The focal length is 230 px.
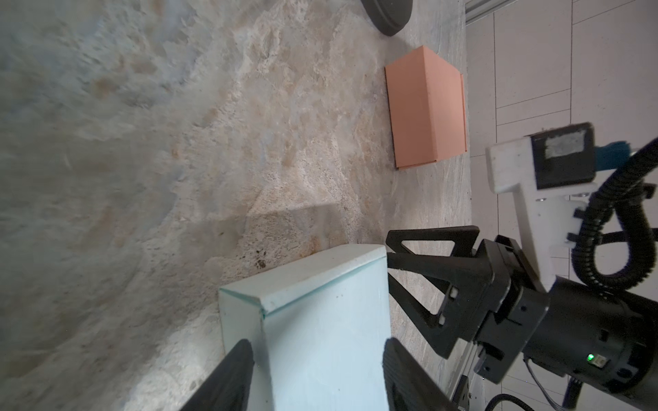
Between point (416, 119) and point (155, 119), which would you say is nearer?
point (155, 119)

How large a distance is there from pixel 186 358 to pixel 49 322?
0.051 metres

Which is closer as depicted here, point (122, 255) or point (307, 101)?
point (122, 255)

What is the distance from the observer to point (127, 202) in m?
0.093

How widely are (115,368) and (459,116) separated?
0.395 meters

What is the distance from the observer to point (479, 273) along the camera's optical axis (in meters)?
0.137

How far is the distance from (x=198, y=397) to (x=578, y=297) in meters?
0.211

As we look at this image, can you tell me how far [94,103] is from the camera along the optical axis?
0.086m

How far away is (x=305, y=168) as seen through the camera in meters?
0.164

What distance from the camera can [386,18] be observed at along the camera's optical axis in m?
0.226

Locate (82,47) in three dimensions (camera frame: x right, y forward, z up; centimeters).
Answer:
(-8.6, 8.4, 5.9)

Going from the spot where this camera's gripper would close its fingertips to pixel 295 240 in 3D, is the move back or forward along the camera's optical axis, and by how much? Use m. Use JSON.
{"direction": "forward", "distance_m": 0.063}

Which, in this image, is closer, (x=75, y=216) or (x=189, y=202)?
(x=75, y=216)

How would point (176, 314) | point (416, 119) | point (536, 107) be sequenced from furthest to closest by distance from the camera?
point (536, 107), point (416, 119), point (176, 314)

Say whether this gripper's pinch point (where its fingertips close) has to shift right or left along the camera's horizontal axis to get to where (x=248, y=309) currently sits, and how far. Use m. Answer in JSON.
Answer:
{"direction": "left", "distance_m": 0.028}

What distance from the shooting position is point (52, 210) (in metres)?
0.078

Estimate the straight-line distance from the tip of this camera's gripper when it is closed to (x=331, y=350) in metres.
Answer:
0.021

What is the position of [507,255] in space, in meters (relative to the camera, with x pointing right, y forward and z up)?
(0.136, 0.164, -0.025)

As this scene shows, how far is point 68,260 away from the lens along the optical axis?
0.266 feet

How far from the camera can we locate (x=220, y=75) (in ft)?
0.394

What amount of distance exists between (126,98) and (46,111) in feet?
0.078

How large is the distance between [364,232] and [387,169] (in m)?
0.077

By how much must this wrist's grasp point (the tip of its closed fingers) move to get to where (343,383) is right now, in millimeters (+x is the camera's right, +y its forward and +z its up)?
(14, 23, -28)

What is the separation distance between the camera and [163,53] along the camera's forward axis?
4.01 inches

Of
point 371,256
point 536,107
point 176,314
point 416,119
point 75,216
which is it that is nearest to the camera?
point 75,216

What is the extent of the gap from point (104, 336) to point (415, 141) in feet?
0.874

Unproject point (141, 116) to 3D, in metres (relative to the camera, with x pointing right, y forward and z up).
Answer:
(-0.074, 0.096, 0.040)
